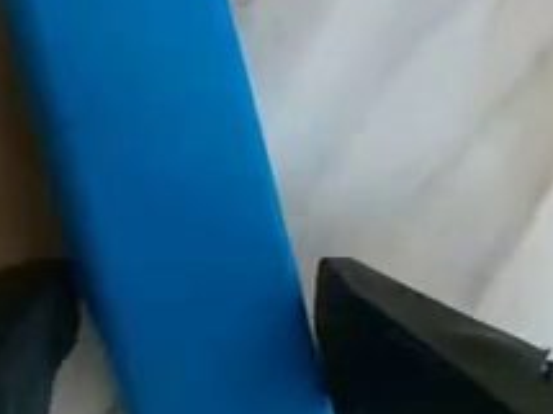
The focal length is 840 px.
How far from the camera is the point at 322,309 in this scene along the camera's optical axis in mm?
108

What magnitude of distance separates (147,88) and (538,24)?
2.66 inches

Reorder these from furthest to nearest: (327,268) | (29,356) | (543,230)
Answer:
(543,230)
(327,268)
(29,356)

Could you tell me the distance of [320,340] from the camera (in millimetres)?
111

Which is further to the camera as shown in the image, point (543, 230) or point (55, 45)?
point (543, 230)

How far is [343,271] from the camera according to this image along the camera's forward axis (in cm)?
10.5

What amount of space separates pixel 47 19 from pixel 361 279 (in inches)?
1.86

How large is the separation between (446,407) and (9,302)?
0.143ft

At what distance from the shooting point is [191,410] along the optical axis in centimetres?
9.7

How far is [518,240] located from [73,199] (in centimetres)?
7.2

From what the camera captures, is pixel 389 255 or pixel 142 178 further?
pixel 389 255

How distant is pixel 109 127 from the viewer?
0.09 m

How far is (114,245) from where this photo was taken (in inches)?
3.60

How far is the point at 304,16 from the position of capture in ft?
0.38

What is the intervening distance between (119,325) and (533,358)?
4.2cm

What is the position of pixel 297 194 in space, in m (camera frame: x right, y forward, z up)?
(0.002, 0.119, 0.002)

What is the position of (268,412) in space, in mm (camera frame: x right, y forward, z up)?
(-1, 101, -24)

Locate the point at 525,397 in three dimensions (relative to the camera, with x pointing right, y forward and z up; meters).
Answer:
(0.020, 0.075, -0.015)

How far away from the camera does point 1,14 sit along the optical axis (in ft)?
0.33

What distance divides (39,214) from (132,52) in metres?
0.03

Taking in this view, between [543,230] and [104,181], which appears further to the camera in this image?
[543,230]

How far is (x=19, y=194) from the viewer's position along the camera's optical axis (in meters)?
0.10

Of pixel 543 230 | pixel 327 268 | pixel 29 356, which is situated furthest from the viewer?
pixel 543 230
